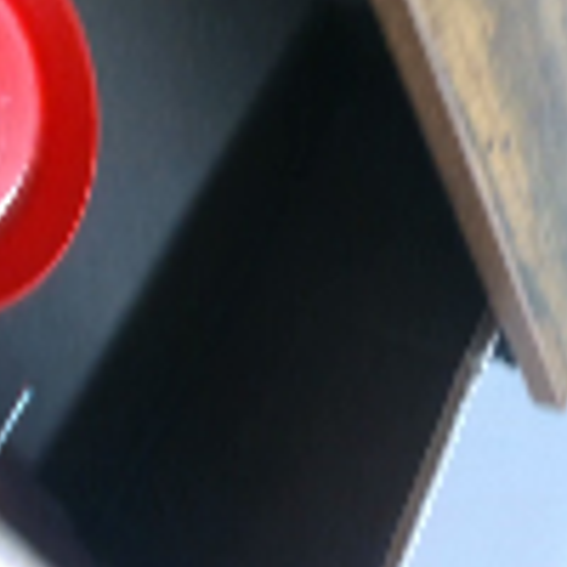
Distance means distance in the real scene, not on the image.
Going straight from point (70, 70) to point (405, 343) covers 195 mm.
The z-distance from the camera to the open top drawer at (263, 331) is 411 mm.
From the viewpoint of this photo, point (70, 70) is 353 mm away.
